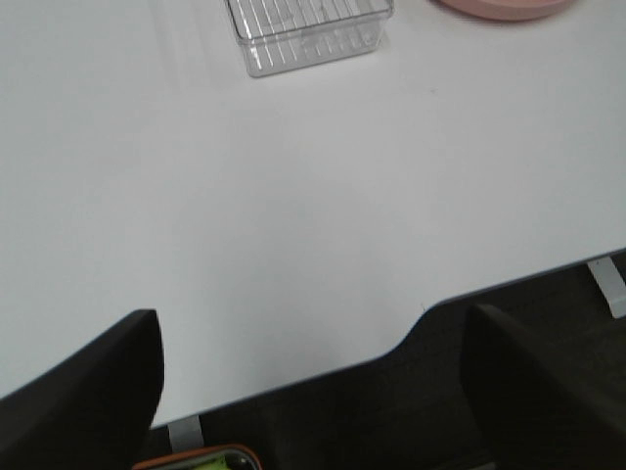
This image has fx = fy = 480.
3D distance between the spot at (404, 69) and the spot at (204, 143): 190 millimetres.
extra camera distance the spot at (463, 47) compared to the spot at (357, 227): 78 millimetres.
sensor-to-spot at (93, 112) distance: 404 millimetres.
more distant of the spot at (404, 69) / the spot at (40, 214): The spot at (404, 69).
